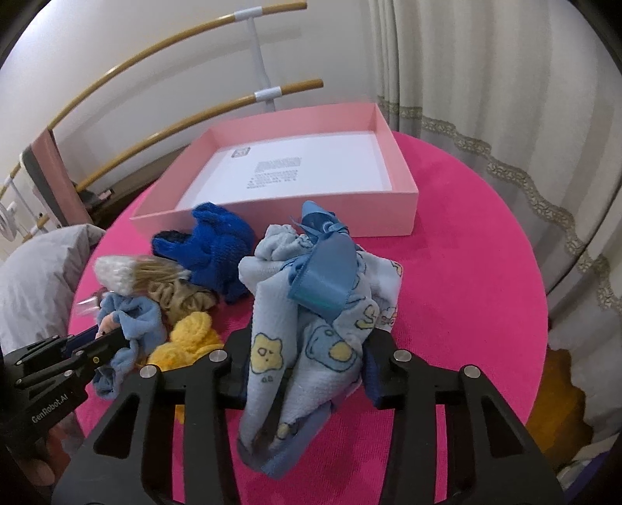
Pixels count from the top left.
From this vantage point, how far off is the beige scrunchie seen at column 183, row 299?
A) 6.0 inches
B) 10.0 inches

A) 6.0 inches

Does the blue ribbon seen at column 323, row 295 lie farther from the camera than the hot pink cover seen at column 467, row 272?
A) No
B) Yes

A) No

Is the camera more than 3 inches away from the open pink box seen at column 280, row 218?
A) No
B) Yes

B) Yes

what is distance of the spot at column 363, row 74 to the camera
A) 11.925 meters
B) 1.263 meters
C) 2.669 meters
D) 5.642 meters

B) 1.263 meters

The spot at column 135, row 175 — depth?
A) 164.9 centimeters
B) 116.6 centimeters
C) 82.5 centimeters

B) 116.6 centimeters

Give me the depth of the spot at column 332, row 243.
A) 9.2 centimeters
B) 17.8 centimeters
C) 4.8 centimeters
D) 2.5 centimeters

A) 9.2 centimeters

